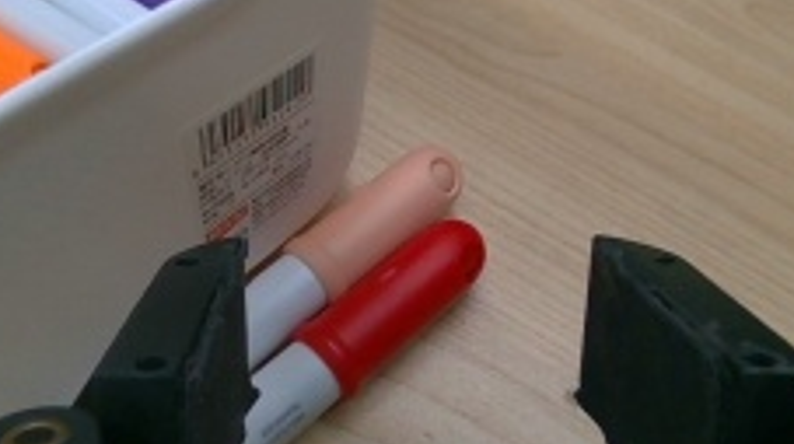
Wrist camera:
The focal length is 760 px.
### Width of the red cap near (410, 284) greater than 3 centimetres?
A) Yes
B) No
B

